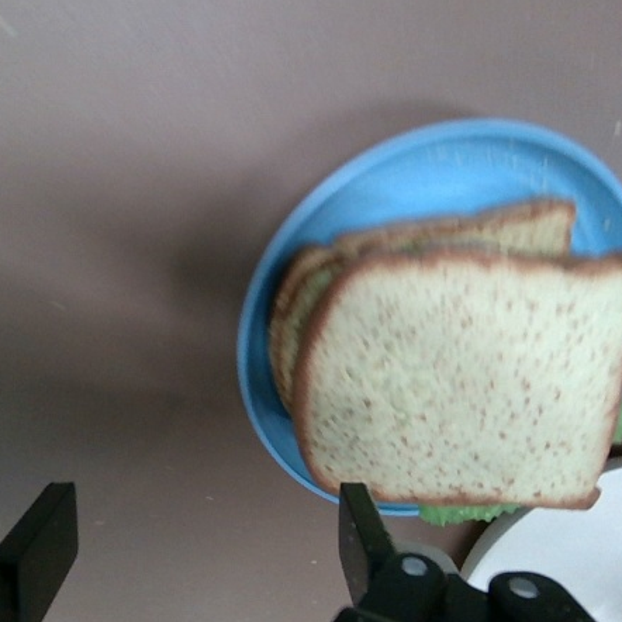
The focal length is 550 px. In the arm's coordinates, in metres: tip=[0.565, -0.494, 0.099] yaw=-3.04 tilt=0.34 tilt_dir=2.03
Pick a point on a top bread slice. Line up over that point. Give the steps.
Top bread slice: pixel (460, 373)
Going straight down, the gripper lands at: (192, 346)
Gap right in the image ~ 0.100 m
Gap up in the image ~ 0.011 m (measured parallel to the ground, though from here the point appears below the landing spot)
Image right, in the arm's axes = (cos(yaw), sin(yaw)) = (cos(-3.04), sin(-3.04)) = (-0.995, -0.101)
Image up, in the arm's axes = (-sin(yaw), cos(yaw)) = (0.101, -0.995)
Move = gap right * image right + gap up * image up = 0.100 * (-0.995, -0.101) + 0.011 * (0.101, -0.995) = (-0.098, -0.021) m
Target = tip + move = (0.565, -0.494) + (-0.098, -0.021) = (0.467, -0.515) m
Distance to move = sqrt((-0.098)**2 + (-0.021)**2) = 0.100 m
Already lined up (within 0.02 m)? 0.100 >= 0.02, so no
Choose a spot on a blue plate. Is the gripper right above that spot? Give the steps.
Blue plate: pixel (467, 166)
Going straight down, the gripper lands at: (192, 346)
Gap right in the image ~ 0.121 m
Gap up in the image ~ 0.079 m
Image right, in the arm's axes = (cos(yaw), sin(yaw)) = (cos(-3.04), sin(-3.04)) = (-0.995, -0.101)
Image up, in the arm's axes = (-sin(yaw), cos(yaw)) = (0.101, -0.995)
Move = gap right * image right + gap up * image up = 0.121 * (-0.995, -0.101) + 0.079 * (0.101, -0.995) = (-0.112, -0.091) m
Target = tip + move = (0.565, -0.494) + (-0.112, -0.091) = (0.453, -0.585) m
Distance to move = sqrt((-0.112)**2 + (-0.091)**2) = 0.144 m
Lined up (within 0.02 m)? 0.144 >= 0.02, so no
